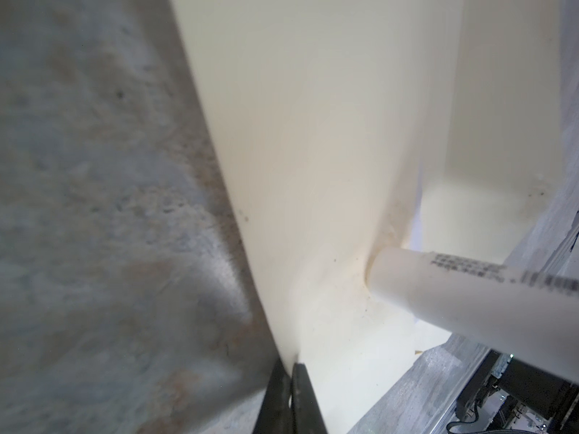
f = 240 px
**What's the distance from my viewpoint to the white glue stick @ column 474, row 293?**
7.4 centimeters

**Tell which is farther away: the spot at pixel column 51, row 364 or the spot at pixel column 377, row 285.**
The spot at pixel column 377, row 285

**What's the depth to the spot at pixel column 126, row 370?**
5.9 centimeters

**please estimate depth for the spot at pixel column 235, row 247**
6.6 centimeters

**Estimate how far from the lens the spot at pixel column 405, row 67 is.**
7.4 centimeters

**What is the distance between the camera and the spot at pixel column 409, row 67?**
7.4 centimeters

